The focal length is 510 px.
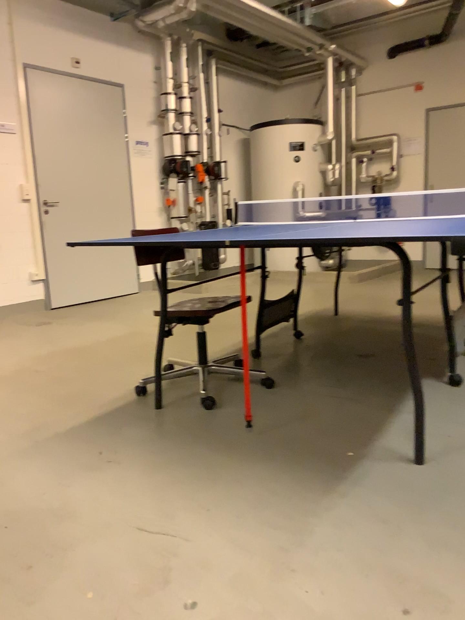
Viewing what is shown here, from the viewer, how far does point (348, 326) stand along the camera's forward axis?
12.0 feet

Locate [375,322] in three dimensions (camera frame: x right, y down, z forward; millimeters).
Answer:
(1052, 138, 3756)

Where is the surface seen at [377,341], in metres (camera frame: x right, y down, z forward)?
(0.92, 0.24, 3.24)

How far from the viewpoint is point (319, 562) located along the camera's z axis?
1229 millimetres

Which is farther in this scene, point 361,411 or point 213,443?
point 361,411

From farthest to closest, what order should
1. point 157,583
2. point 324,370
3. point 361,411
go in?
point 324,370 → point 361,411 → point 157,583

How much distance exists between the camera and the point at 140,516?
146cm

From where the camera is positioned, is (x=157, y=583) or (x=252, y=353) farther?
(x=252, y=353)

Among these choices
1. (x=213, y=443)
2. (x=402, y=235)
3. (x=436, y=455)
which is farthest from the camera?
(x=213, y=443)

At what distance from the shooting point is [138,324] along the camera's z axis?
13.1ft

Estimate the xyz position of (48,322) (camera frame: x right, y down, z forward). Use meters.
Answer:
(-1.52, 0.16, 4.27)

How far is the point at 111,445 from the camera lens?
1929mm

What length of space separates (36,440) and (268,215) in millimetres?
1937

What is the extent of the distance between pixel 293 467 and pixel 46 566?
80cm

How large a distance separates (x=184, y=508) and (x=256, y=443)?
48 centimetres

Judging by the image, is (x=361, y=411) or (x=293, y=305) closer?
(x=361, y=411)

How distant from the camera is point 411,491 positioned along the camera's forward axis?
1.52 m

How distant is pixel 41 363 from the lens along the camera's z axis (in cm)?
308

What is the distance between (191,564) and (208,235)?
3.29 feet

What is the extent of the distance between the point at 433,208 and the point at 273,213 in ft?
3.16

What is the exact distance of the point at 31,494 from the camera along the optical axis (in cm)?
161

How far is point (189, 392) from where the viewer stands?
2461 millimetres

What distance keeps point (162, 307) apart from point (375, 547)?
1.49 m
